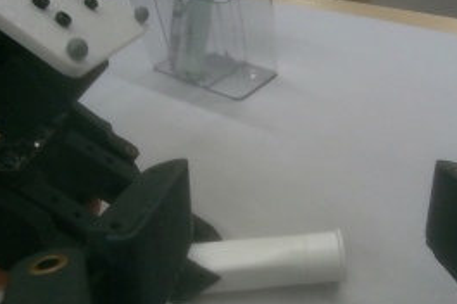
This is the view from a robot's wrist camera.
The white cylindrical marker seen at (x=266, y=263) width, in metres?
0.024 m or so.

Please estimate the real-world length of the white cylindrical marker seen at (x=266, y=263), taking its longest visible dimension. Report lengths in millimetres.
I'd say 68 mm.

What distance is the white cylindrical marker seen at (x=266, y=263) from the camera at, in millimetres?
Roughly 184 mm from the viewpoint.

